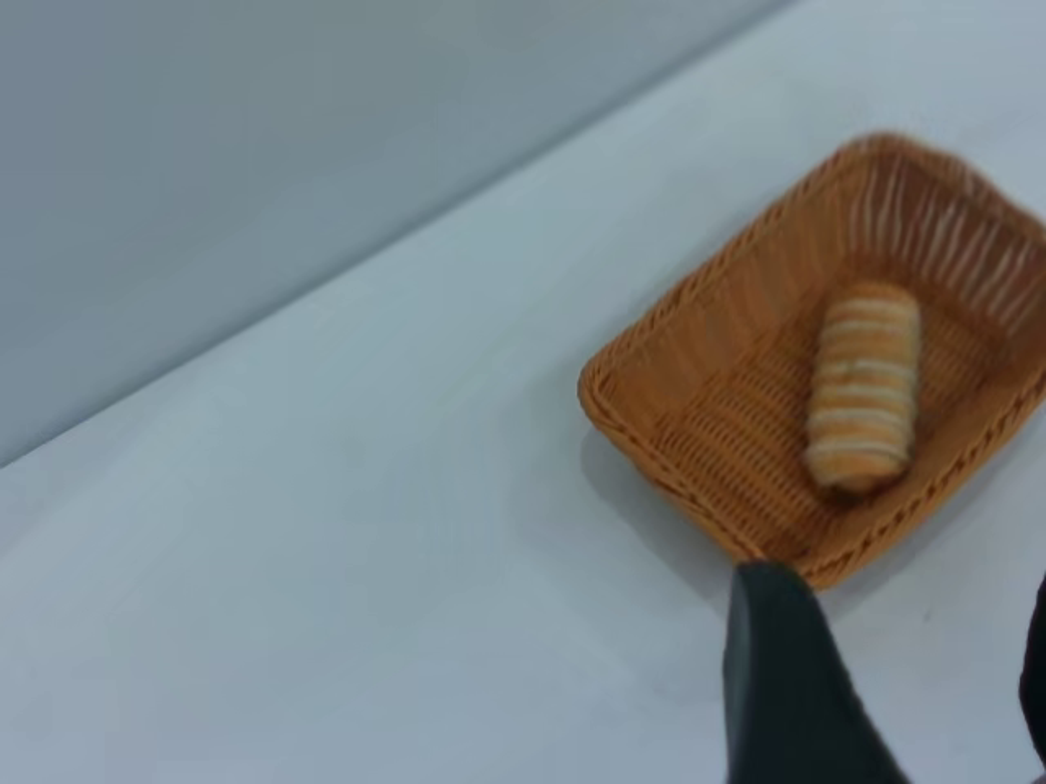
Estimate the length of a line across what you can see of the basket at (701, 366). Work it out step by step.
Real size: about 21.7 cm
Edge pixels: (739, 233), (958, 485)
Size in pixels = sqrt((958 - 739)^2 + (485 - 233)^2) = 334 px
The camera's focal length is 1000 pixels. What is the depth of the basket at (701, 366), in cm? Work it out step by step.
Distance from the camera = focal length * real size / size in pixels = 1000 * 21.7 / 334 = 65.0 cm
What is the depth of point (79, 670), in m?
0.678
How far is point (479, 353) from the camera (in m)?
0.754
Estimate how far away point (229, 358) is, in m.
0.791
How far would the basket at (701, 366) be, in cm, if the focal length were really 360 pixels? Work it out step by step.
Distance from the camera = focal length * real size / size in pixels = 360 * 21.7 / 334 = 23.4 cm
